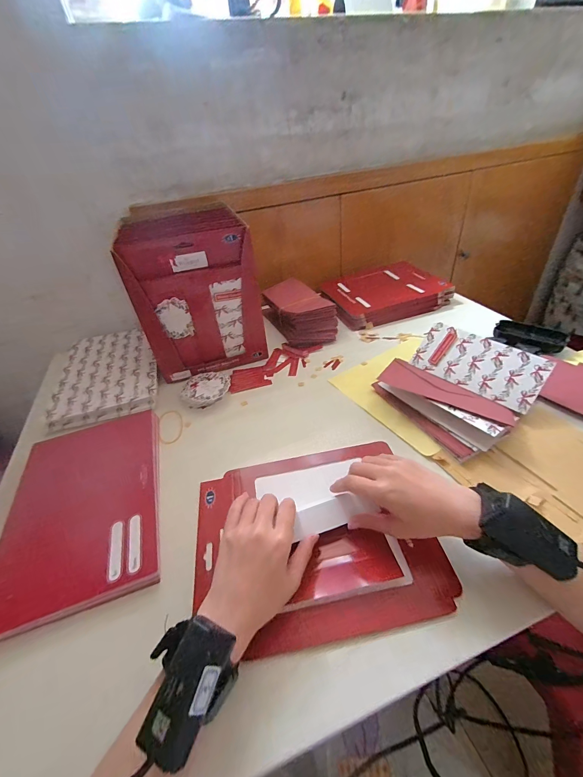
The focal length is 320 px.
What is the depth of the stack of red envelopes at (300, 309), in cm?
70.1
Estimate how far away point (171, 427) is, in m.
0.501
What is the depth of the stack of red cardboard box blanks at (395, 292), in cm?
77.4
